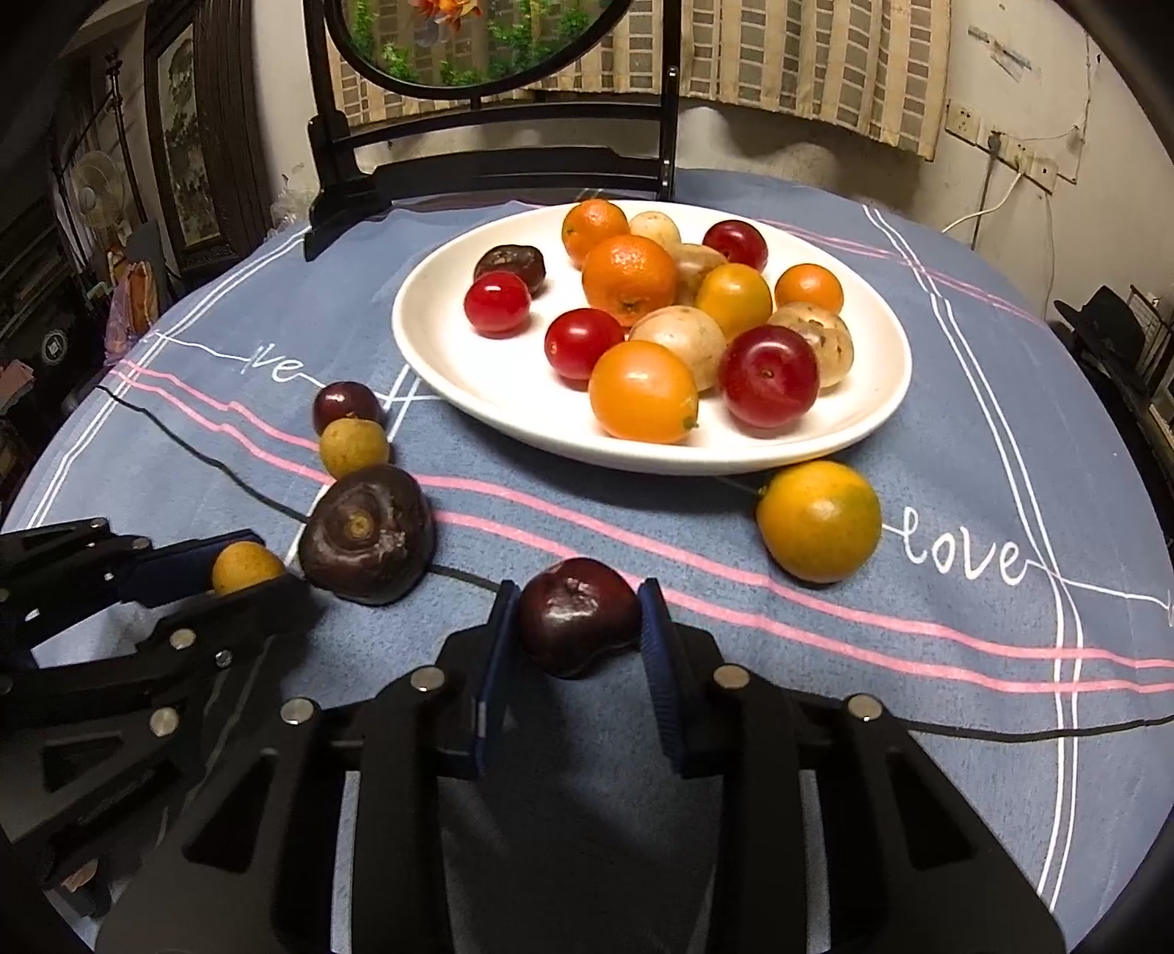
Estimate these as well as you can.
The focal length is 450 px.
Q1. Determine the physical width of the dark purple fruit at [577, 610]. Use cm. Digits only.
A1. 3.2

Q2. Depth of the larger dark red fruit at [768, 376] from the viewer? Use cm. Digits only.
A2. 14.3

